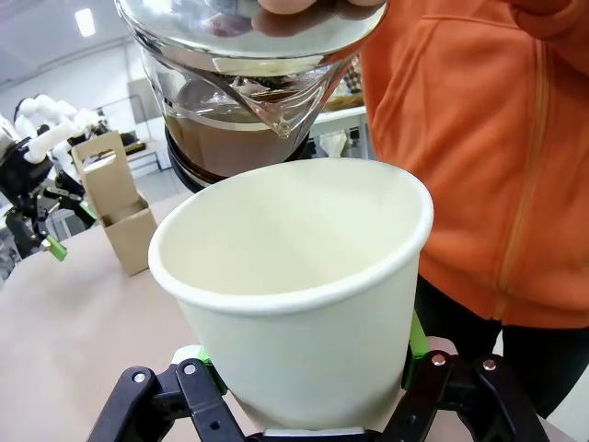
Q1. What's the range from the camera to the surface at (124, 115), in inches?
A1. roughly 210.1 inches

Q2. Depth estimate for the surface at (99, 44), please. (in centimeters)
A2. roughly 456.0 centimeters

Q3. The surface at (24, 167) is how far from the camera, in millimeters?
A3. roughly 343 millimeters

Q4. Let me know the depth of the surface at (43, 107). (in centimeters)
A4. roughly 159.1 centimeters

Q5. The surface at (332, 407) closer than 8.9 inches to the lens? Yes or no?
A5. yes

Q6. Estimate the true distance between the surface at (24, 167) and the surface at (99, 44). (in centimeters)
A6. roughly 607.4 centimeters

